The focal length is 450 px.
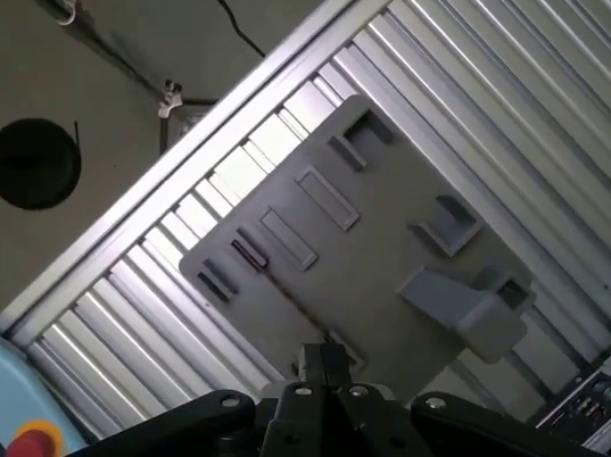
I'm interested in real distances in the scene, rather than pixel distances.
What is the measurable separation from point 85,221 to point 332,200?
0.99 metres

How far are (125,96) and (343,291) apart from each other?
3.260ft

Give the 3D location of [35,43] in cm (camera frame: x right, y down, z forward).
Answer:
(-70.1, -48.0, 111.8)

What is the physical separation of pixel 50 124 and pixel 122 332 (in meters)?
0.96

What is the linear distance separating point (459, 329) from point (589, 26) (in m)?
0.30

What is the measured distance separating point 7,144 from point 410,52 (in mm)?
1114

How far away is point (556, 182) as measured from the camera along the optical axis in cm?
38.3

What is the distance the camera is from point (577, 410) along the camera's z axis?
365 millimetres

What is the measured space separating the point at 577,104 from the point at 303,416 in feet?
1.27

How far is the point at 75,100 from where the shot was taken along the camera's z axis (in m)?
1.13

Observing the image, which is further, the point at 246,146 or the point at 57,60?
the point at 57,60

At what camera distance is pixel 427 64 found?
0.38m

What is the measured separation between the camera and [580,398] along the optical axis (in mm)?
372

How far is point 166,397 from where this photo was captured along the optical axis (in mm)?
373

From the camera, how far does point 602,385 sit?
0.37 m

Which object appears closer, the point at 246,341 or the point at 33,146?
the point at 246,341

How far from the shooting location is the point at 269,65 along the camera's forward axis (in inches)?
14.44

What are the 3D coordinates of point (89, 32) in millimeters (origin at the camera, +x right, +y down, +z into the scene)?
(-234, -212, 468)

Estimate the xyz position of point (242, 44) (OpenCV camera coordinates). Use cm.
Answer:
(-16.1, -47.2, 113.9)

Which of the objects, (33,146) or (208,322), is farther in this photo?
(33,146)

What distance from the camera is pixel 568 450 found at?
99 mm
